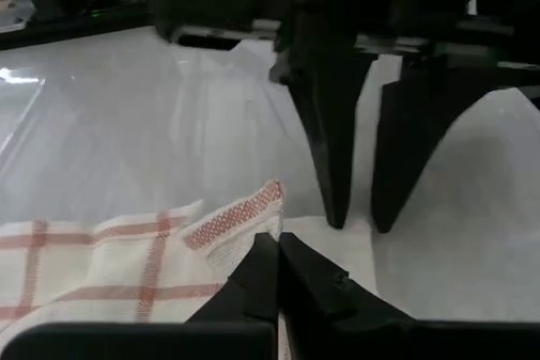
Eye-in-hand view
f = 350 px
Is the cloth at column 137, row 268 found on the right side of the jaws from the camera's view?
No
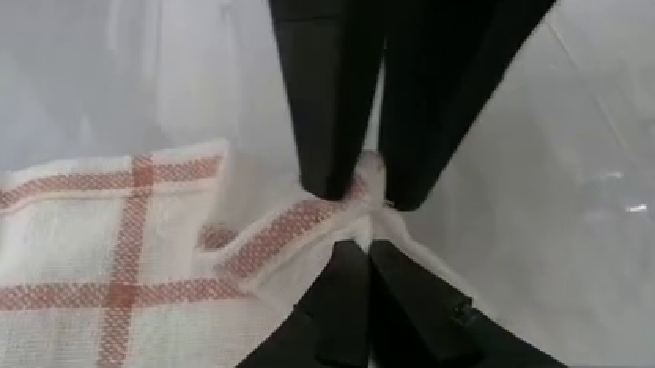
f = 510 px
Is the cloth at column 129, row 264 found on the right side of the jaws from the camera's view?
No
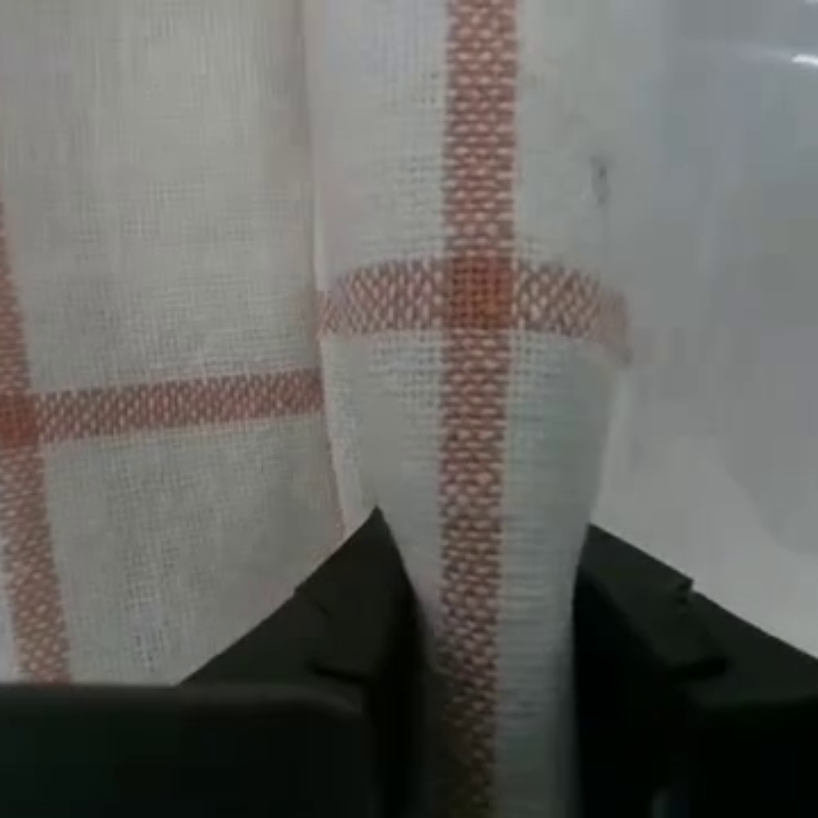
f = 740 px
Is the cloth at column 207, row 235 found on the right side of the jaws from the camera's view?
No
